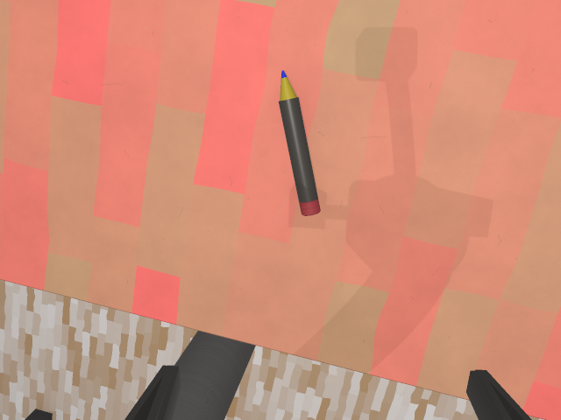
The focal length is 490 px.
Quick one: the spot at (206, 272) or the marker at (298, 149), which is farther out from the camera?
spot at (206, 272)
camera to the spot at (338, 254) distance pls
(in centimeters) A rough figure will do. Just the number.
44
Depth to the spot at (180, 350), please. (in centimeters) A rough figure will do. Just the number.
130
Where along the depth axis is the spot at (332, 27), counting from the camera in centimeters? A rough figure will do. Just the number.
39
Camera distance of the spot at (329, 410) in centimeters? A rough figure will do. Just the number.
127
